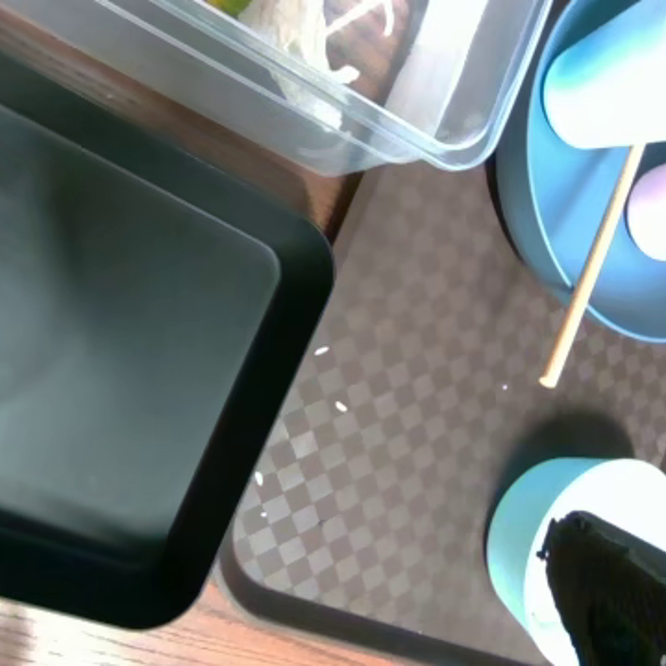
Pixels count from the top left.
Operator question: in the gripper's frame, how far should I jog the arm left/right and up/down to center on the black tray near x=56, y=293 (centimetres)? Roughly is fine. Left by 9 centimeters; down by 3 centimeters.
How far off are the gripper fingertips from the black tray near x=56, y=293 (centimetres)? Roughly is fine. 20 centimeters.
